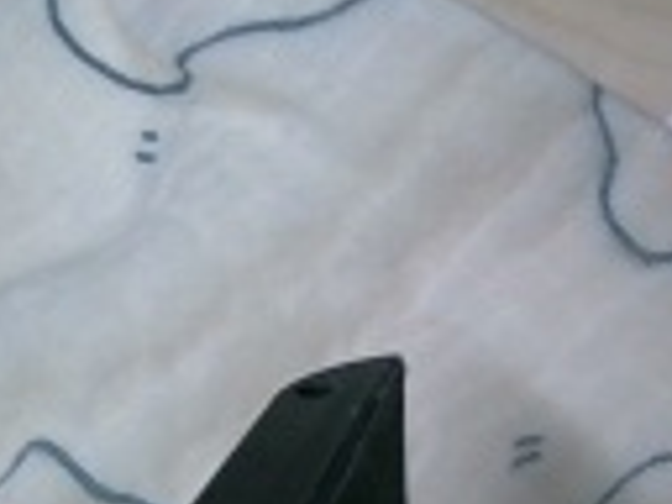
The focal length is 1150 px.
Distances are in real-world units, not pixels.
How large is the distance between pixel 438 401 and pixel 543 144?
0.103 ft

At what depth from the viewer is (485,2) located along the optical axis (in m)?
0.163

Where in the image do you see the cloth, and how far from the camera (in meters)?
[259,280], 0.134 meters

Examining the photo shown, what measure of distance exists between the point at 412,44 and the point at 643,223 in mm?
35

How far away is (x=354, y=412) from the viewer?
84mm

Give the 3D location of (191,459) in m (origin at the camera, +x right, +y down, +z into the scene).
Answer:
(-0.015, 0.023, 0.128)

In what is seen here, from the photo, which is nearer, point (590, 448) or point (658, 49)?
point (590, 448)

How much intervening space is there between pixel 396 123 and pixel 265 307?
26 millimetres

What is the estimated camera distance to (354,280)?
13.0 cm

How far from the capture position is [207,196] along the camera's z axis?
14.1 centimetres

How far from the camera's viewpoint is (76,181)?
0.156 meters

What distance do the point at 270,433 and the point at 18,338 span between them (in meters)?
0.071

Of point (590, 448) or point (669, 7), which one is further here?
point (669, 7)

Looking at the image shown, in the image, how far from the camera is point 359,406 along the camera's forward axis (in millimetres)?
85

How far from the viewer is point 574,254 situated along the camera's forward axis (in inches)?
4.80

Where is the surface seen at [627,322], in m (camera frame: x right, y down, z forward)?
(0.030, 0.007, 0.116)

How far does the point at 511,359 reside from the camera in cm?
11.9
